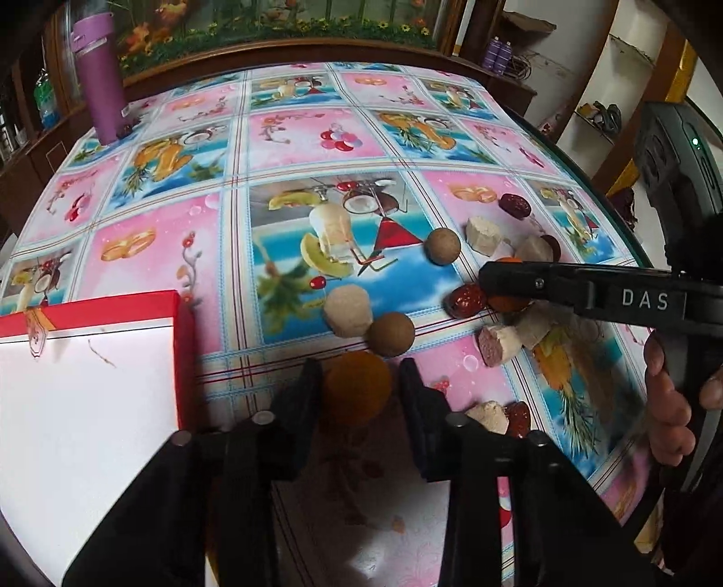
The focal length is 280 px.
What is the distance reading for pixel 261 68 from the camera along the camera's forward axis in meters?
0.336

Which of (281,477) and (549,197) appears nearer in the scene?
(281,477)

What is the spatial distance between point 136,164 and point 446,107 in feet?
1.406

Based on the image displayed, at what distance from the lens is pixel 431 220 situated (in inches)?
7.51

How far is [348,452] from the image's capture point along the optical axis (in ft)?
0.357

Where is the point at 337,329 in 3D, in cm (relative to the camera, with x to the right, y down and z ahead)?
(-1.0, 1.5, 13.1)

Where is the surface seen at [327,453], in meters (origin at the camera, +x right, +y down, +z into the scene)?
(-0.013, 0.068, 0.108)

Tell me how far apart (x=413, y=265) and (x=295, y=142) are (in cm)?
16.6

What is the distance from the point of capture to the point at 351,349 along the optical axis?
135 millimetres

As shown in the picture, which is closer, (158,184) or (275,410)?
(275,410)

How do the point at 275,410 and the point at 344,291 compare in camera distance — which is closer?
the point at 275,410

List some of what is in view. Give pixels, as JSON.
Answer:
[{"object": "purple bottle", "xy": [102, 76]}]

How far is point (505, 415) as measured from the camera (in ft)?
0.371

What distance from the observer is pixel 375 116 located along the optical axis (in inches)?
10.92

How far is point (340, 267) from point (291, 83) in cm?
35.1

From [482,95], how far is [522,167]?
27.3cm

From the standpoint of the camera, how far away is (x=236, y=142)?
219 mm

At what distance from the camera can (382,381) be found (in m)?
0.099
